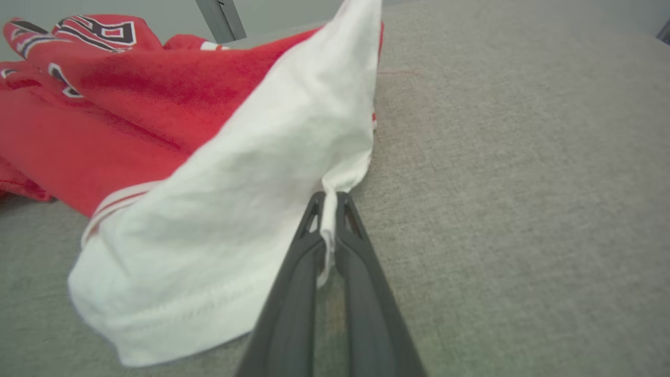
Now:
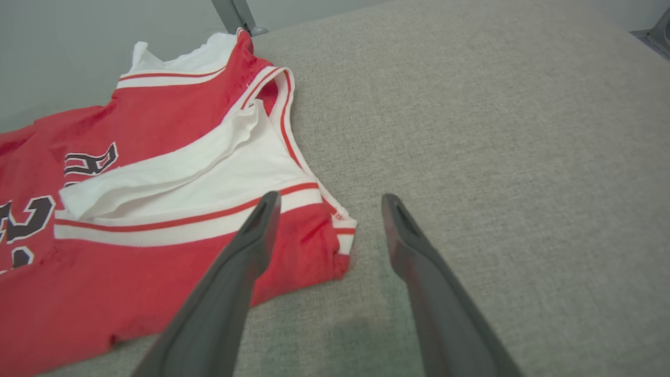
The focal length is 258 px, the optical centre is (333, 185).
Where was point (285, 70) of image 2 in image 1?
moved
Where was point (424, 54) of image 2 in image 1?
[438, 53]
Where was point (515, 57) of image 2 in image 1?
[545, 57]
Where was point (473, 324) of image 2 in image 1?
on the gripper
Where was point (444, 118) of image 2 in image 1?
[473, 123]
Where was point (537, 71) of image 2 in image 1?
[574, 73]
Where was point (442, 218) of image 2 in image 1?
[488, 256]
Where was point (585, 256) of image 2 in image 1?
out of view
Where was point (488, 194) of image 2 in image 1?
[546, 222]
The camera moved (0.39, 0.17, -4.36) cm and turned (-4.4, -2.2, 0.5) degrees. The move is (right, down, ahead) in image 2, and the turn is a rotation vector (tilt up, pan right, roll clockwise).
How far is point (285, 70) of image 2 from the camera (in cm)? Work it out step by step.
Match in image 1: it moved, so can't triangulate
Estimated depth ≈ 20.2 cm
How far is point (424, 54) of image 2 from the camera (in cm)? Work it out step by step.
Match in image 1: (438, 53)
Lens distortion: small
Without the rotation = (438, 53) rotated by (4.4, 2.2, -0.5) degrees = (453, 23)
Shift in y = 23 - 54 = -31 px
Pixels from centre = 23 - 185 = -162 px
Depth = (focal length × move down - pixels from centre × move ahead) / shift = (258 × 0.17 - (-162) × (-4.36)) / (-31) = (43.86 - 706.32) / (-31) = -662.46 / (-31) = 21.4 cm
